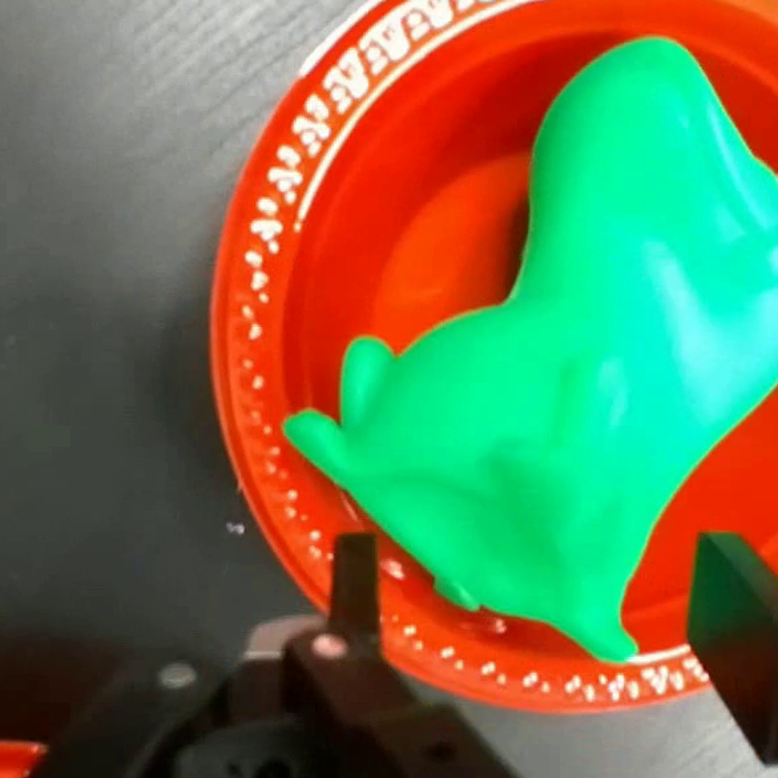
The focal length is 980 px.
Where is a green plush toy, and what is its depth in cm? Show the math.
Position in the image: (613, 347)
Opposite edges: (430, 573), (768, 169)
Size in pixels = sqrt((768 - 430)**2 + (573 - 169)**2) = 527 px
True size ~ 10.9 cm
Depth = focal length * true size / size in pixels = 980 * 10.9 / 527 = 20.3 cm
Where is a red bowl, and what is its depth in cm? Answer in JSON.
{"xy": [414, 271], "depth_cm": 25.2}
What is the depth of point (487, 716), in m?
0.289
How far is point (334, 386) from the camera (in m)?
0.238
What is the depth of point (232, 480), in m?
0.262
